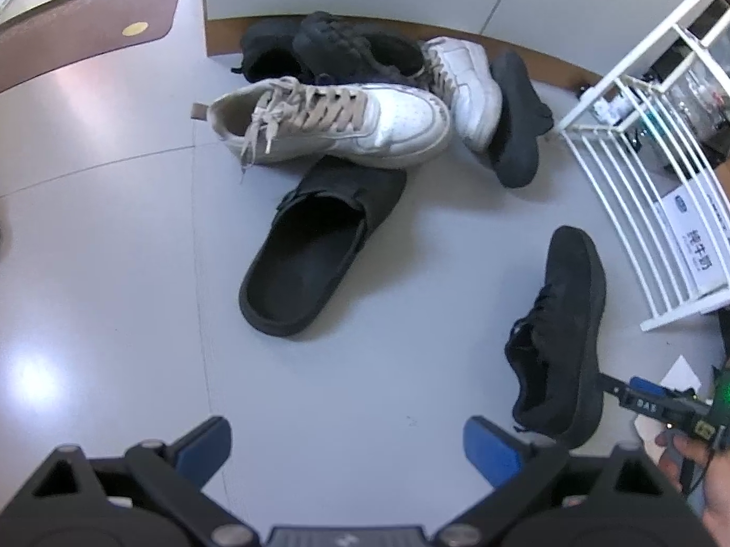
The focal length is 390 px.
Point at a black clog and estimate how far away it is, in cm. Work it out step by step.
Pixel: (319, 254)
Endpoints: (276, 212), (351, 265)
Span in the image = sqrt((351 - 276)^2 + (265 - 212)^2) = 92 px
Actual span: about 9.9 cm
Depth = focal length * actual span / span in the image = 390 * 9.9 / 92 = 42.0 cm
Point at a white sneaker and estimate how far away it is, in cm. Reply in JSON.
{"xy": [335, 122], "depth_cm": 36.6}
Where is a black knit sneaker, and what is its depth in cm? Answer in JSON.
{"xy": [560, 327], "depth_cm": 40.8}
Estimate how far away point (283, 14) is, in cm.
45.8
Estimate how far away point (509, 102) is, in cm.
49.0
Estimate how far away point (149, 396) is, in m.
0.392
